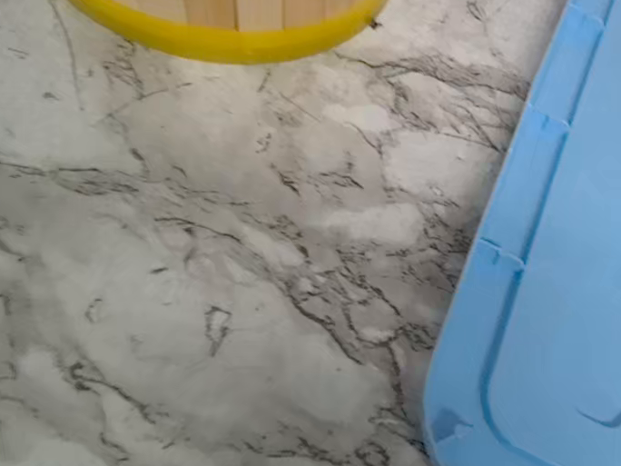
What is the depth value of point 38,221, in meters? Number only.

0.237

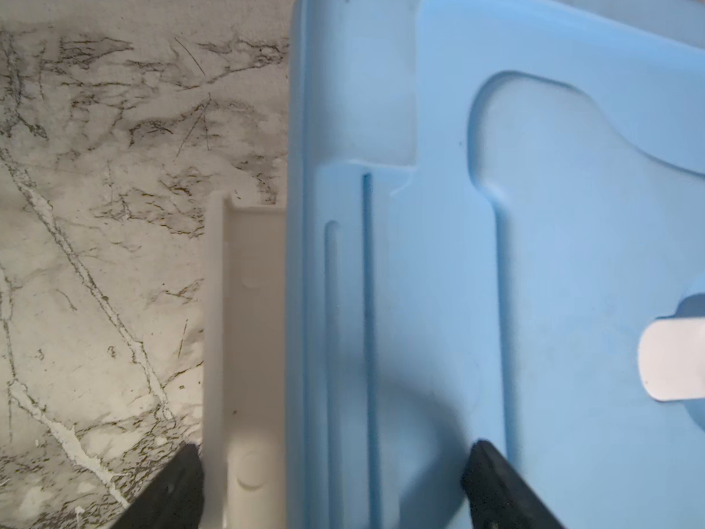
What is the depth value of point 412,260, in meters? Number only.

0.089

